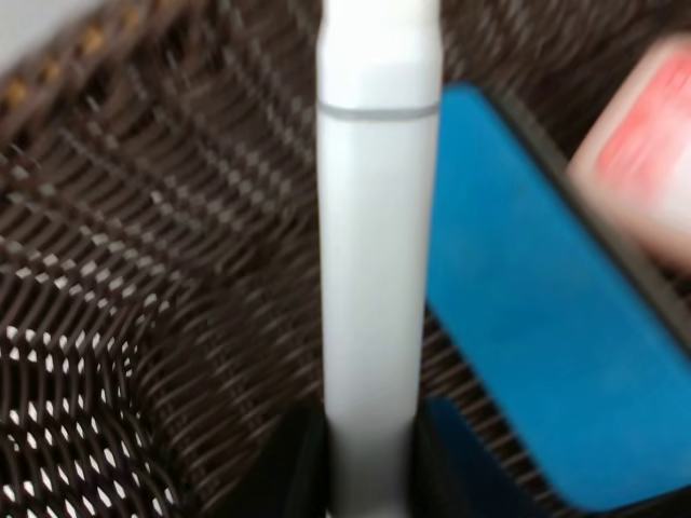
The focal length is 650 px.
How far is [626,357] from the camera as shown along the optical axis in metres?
0.15

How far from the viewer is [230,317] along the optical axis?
8.39 inches

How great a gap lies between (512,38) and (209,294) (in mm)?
122

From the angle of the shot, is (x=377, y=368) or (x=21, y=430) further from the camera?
(x=21, y=430)

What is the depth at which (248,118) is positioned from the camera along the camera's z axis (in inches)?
6.79

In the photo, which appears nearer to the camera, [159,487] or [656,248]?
[656,248]

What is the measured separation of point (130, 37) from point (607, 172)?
0.378 feet

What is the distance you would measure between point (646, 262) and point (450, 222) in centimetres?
5.1

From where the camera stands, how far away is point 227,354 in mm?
211

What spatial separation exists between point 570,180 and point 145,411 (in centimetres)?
14.7

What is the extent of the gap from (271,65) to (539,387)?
0.331ft

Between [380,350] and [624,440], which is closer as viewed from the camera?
[380,350]

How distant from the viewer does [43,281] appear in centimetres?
18.3

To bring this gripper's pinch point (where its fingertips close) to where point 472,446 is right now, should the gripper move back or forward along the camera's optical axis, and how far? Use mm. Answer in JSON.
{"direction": "back", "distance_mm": 25}

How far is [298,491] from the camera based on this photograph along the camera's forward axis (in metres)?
0.09

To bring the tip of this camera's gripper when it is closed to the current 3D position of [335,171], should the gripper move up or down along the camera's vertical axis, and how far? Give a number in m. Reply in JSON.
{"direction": "up", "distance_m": 0.041}

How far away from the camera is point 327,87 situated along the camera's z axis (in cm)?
7.4

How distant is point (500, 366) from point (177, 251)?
10.3 cm

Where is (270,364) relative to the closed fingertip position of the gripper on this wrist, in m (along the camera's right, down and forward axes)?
(-0.029, 0.002, 0.082)

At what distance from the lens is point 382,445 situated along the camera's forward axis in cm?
9.8

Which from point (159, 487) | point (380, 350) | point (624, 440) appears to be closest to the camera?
point (380, 350)

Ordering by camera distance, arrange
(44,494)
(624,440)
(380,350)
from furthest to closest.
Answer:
(44,494) > (624,440) > (380,350)

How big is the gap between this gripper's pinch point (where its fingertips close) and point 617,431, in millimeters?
59

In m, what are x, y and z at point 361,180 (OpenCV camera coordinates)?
(0.001, -0.010, 0.077)

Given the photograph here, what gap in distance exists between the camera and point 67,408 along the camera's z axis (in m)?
0.19

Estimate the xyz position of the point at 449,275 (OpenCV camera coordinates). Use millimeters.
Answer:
(25, 3, 164)

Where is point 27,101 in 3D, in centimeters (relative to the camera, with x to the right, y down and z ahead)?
(-7.0, -3.4, 14.2)
